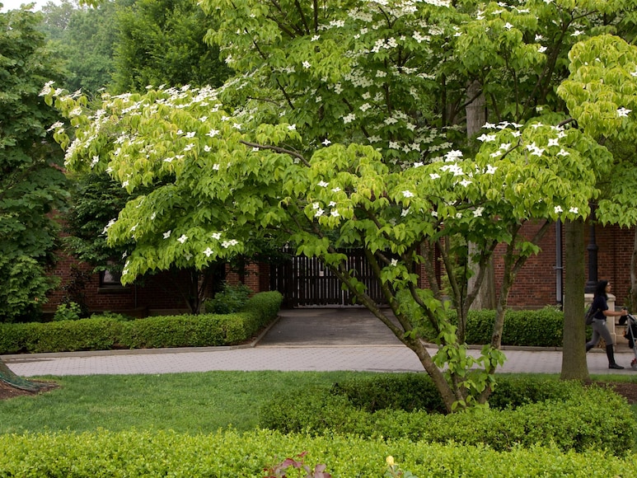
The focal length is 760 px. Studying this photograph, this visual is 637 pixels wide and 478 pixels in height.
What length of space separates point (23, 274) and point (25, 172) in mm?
6222

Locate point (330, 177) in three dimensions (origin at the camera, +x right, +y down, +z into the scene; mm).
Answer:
(94, -466, 5755)

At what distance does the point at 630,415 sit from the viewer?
683 cm

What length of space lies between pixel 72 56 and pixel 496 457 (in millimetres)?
40275

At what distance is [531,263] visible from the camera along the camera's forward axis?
72.7 ft

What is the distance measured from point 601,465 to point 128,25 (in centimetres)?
1909

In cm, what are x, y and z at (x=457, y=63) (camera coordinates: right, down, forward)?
(136, -171, 743)

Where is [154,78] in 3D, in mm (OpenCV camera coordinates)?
(-4413, -4313, 20357)

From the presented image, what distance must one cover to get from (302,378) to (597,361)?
5835mm

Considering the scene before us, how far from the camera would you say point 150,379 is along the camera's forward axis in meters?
12.4

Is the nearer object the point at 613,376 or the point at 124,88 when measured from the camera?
the point at 613,376

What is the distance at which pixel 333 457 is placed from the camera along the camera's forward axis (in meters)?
5.17

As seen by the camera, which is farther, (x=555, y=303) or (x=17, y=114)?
(x=555, y=303)

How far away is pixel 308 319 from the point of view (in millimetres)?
24623

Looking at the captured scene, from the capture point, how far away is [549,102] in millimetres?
8209

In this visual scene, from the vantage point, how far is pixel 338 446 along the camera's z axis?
17.9 feet

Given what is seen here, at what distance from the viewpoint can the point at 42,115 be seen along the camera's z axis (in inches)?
452

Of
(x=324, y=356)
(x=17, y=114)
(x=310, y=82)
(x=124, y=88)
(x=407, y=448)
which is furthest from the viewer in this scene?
(x=124, y=88)

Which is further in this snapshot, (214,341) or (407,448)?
(214,341)

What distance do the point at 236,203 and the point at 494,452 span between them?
2.71 m

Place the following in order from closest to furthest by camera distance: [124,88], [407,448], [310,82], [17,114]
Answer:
[407,448] < [310,82] < [17,114] < [124,88]

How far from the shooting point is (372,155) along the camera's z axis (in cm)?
606

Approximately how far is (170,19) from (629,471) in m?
18.7
